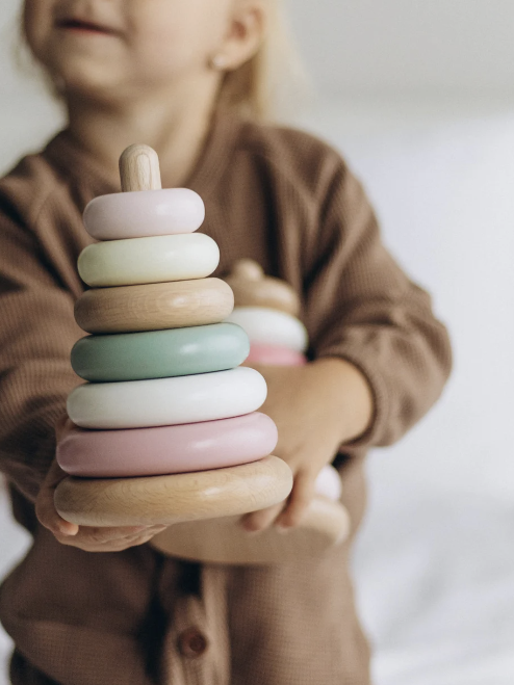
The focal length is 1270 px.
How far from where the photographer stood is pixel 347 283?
952 mm

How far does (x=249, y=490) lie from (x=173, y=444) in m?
0.04

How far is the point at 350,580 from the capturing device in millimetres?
959

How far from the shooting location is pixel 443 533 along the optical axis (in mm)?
1621

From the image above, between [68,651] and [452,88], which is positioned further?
[452,88]

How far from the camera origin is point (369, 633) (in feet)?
4.52

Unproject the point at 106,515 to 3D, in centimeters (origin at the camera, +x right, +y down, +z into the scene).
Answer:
(-7, 8, 60)

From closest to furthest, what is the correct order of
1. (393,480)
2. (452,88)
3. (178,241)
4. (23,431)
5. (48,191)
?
1. (178,241)
2. (23,431)
3. (48,191)
4. (393,480)
5. (452,88)

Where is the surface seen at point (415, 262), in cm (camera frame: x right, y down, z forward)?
(23, -12, 183)

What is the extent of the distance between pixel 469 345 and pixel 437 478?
0.20 meters

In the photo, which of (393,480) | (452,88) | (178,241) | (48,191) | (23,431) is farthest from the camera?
(452,88)

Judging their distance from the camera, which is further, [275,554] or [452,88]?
[452,88]

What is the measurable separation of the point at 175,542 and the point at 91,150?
0.34 metres

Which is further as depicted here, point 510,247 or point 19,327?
point 510,247

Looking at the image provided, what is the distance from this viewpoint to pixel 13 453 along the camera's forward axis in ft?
2.53

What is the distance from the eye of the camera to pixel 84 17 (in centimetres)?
89

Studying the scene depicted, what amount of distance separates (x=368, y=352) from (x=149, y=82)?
265 mm

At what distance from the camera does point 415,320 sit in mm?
928

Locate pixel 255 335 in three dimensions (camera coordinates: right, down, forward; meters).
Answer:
(0.00, 0.00, 0.85)

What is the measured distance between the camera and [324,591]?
0.91 metres

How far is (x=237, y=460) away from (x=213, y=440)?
0.06 ft

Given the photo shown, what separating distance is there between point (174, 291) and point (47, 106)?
1.72 m

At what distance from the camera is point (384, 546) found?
62.4 inches
